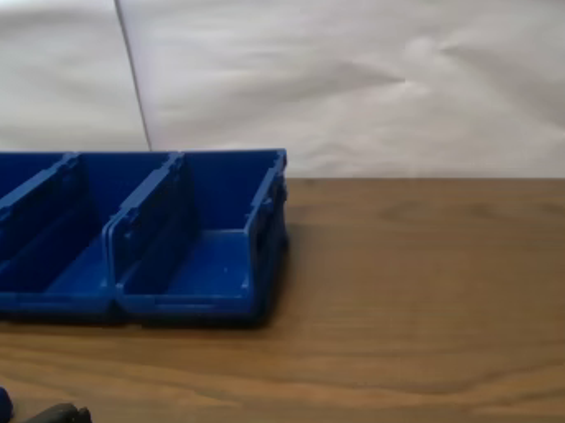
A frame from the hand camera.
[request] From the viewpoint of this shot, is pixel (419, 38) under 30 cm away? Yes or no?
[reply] No
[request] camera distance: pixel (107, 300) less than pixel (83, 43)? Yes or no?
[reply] Yes
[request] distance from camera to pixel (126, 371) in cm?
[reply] 36.8 cm
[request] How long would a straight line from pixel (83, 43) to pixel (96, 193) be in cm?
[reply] 17.5 cm
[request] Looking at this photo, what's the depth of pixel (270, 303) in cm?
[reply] 41.9 cm
